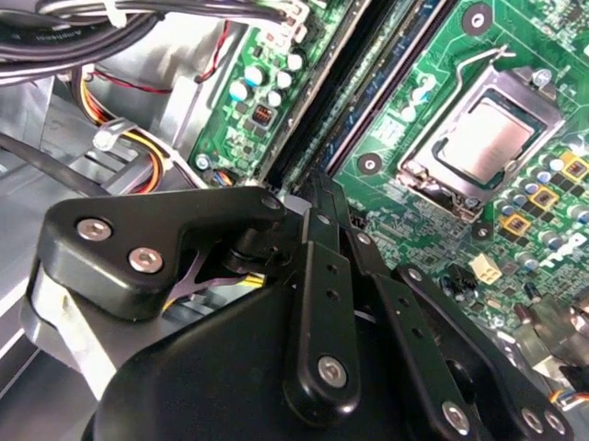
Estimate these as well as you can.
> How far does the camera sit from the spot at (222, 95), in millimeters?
It's roughly 174 millimeters from the lens.
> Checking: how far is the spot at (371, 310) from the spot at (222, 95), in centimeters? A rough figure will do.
Approximately 12 centimeters.
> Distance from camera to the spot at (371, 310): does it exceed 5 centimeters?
yes
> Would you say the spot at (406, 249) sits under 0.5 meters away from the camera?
yes
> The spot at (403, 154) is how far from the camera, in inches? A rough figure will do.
The depth is 7 inches.
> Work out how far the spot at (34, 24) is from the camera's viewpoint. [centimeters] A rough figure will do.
I'd estimate 11 centimeters.
